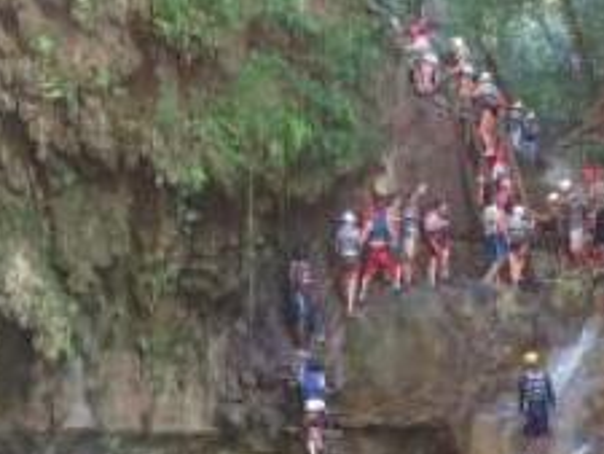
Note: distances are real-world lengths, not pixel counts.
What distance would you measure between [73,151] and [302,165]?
4021mm

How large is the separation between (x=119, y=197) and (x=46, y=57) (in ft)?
7.91

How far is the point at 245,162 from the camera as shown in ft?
71.5

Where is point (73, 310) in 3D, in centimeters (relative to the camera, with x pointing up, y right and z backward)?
(-115, -311, -2044)

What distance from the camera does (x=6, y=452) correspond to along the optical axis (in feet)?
67.1

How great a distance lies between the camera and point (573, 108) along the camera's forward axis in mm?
35192

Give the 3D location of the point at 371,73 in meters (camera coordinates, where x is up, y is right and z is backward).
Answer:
(2.57, 1.18, -24.35)

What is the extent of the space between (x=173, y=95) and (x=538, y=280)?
6688 mm

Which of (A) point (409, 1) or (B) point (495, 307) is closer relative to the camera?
(B) point (495, 307)

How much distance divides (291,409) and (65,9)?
22.8ft

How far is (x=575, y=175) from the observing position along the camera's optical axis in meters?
29.4

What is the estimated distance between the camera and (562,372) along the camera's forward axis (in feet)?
70.0

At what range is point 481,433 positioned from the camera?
21.0 meters

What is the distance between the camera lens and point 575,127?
1362 inches

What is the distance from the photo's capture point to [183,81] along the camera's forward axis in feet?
70.2

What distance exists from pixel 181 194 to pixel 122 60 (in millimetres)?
2218

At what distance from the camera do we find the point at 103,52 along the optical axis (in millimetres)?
20173

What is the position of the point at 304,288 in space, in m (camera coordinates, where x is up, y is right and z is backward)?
(-0.99, 0.05, -23.15)

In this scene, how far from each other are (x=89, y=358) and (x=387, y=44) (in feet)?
27.6
